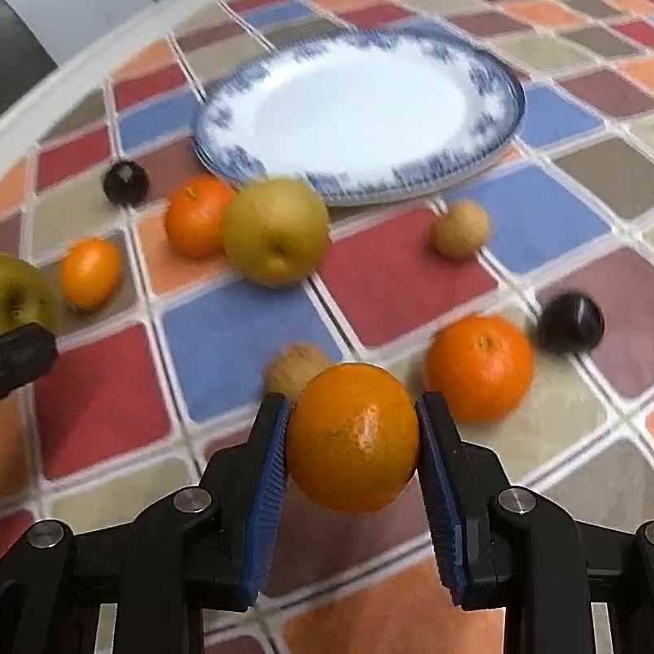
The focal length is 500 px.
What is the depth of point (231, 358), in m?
0.205
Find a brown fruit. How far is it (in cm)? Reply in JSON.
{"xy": [294, 368], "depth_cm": 17.2}
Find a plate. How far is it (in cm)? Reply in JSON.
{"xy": [345, 192], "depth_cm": 24.8}
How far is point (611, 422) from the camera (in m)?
0.168
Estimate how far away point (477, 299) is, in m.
0.213
